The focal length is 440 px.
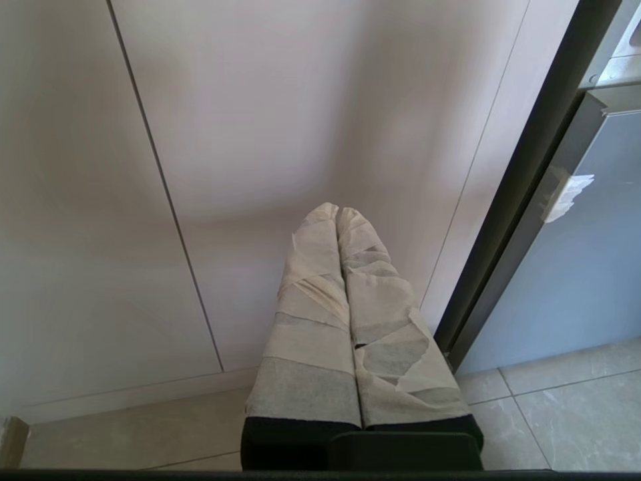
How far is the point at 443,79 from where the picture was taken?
56.1 centimetres

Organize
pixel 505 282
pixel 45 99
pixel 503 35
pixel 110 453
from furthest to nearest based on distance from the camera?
pixel 110 453 → pixel 505 282 → pixel 503 35 → pixel 45 99

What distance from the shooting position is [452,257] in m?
0.882

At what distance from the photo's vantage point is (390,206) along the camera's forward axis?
0.720 metres

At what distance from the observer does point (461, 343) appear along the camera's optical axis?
1057 millimetres

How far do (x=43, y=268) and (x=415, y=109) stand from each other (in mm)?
579

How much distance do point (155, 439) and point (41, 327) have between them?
45.9 cm

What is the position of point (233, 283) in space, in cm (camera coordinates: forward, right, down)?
(76.9, -15.6, 7.6)

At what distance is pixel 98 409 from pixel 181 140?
82.4 cm

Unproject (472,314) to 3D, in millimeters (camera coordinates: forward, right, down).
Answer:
(980, 333, 163)

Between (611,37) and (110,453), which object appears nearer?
(611,37)

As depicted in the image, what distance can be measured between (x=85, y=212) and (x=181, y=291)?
235 millimetres

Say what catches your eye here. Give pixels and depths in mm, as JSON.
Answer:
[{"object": "tiled floor", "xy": [603, 415], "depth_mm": 1135}]

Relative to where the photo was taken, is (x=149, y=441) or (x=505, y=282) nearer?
(x=505, y=282)

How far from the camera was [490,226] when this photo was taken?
857 millimetres

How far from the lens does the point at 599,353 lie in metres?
1.251

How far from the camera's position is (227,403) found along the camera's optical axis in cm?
109.9

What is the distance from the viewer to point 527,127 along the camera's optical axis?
69.7 centimetres
